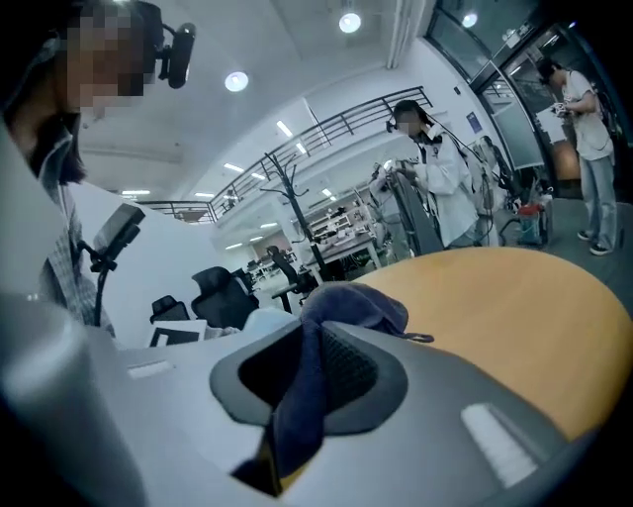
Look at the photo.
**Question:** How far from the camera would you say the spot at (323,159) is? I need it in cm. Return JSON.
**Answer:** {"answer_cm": 325.3}

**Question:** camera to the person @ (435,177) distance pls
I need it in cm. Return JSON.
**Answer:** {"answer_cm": 63.6}

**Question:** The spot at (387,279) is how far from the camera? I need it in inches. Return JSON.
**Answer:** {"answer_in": 24.2}

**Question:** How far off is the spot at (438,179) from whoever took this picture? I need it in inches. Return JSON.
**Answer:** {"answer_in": 24.7}

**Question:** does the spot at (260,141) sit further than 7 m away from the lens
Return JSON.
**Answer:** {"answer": false}

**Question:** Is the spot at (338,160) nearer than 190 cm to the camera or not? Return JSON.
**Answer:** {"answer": false}

